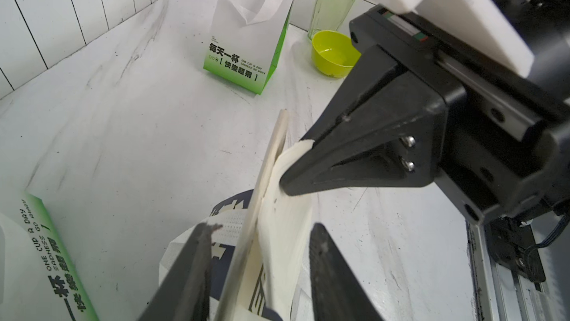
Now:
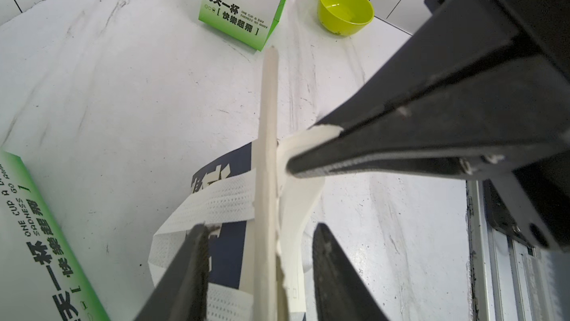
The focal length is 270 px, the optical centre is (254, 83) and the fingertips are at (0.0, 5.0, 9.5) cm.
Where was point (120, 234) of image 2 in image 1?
[128, 273]
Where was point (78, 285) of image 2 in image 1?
[89, 320]
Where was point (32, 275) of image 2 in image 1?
[52, 307]
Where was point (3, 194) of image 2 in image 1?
[29, 231]
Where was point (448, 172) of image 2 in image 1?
[400, 176]
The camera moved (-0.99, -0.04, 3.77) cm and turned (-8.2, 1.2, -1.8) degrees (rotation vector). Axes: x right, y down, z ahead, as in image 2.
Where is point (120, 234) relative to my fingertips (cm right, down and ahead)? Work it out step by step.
Match in image 1: (128, 273)
Lens distortion: small, but non-square pixels can throw off triangulation
Estimated depth ≈ 27.6 cm
Right of the camera ≈ -13.8 cm
Down from the camera ≈ 14.5 cm
From the fingertips = (right, down, depth) - fingertips = (-13.8, 14.5, 27.6) - (0.0, 5.0, 9.5) = (-13.8, 9.5, 18.1) cm
Is that point where the fingertips would close? no
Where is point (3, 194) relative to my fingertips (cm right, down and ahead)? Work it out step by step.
Match in image 1: (29, 231)
Lens distortion: small
Without the rotation = (29, 231) rotated by (8.2, -1.2, 1.8) degrees = (30, 179)
Shift in x = 30 - 3 = 27 px
Pixels from centre = 30 - 254 = -224 px
Depth = (focal length × move right - pixels from centre × move ahead) / shift = (270 × (-0.99) - (-224) × 3.77) / 27 = (-267.3 - (-844.48)) / 27 = 577.18 / 27 = 21.4 cm
Right of the camera ≈ -20.1 cm
Down from the camera ≈ 8.2 cm
From the fingertips = (right, down, depth) - fingertips = (-20.1, 8.2, 21.4) - (0.0, 5.0, 9.5) = (-20.1, 3.2, 11.9) cm
Is that point where the fingertips would close? no
